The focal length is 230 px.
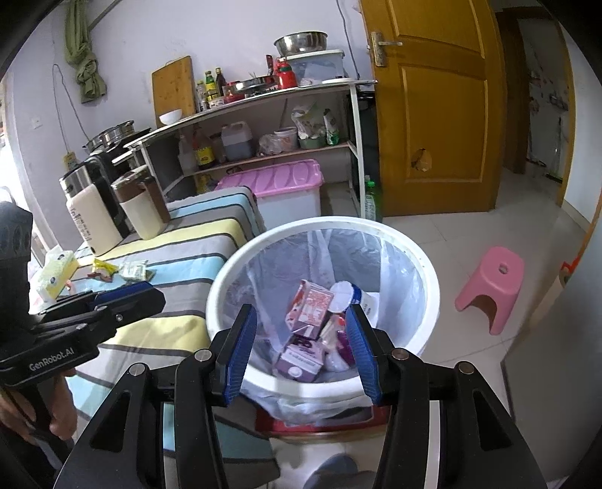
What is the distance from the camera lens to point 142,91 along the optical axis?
3.287 ft

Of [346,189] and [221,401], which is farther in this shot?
[346,189]

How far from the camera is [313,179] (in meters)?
0.96

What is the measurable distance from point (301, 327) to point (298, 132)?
3.637 feet

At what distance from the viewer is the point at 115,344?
0.20 metres

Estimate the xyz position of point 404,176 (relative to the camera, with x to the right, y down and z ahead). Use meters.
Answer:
(0.538, -0.390, 1.052)

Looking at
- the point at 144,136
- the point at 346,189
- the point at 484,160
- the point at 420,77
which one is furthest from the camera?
the point at 346,189

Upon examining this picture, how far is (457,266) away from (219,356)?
1063mm

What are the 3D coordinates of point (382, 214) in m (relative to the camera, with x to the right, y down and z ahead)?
(0.441, -0.201, 1.159)

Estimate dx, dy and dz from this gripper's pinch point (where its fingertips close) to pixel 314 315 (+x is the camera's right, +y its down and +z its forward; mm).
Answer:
(20, 48, 175)

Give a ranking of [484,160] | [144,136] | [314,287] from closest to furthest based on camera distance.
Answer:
[314,287]
[144,136]
[484,160]

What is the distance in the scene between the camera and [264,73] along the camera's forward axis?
1010 mm

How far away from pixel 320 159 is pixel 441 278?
3.080 feet

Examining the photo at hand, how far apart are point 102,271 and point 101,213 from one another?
17.2 centimetres

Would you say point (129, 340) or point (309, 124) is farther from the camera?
point (309, 124)

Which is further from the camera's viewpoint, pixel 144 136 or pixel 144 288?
pixel 144 136

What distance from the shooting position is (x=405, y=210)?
1.16 meters

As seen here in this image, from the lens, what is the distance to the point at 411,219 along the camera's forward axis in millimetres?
1166

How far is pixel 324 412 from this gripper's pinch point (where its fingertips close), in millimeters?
89

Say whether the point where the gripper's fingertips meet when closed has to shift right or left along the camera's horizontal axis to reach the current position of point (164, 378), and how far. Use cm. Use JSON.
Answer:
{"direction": "left", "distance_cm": 5.1}

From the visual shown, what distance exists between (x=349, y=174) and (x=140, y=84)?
1.59 metres

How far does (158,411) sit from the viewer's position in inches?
2.29

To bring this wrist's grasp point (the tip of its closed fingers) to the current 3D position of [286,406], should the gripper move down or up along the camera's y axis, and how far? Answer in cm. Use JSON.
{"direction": "down", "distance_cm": 8.0}

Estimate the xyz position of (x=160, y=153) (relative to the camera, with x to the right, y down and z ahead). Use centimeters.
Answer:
(-77.3, -55.7, 103.8)

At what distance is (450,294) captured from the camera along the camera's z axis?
2.466ft

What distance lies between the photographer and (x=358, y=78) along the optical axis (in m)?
1.00

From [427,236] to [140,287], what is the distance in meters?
1.19
